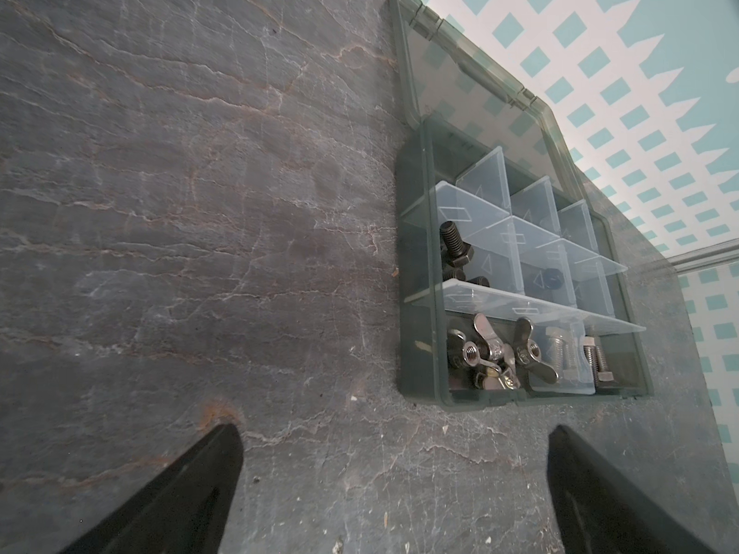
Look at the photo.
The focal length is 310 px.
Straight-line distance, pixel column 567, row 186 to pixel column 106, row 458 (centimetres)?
Around 51.0 cm, point to point.
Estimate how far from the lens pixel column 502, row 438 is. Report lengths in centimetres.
Around 24.8 cm.
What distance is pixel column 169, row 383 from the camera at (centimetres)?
It's roughly 15.2 cm from the lens.
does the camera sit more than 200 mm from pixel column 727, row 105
yes
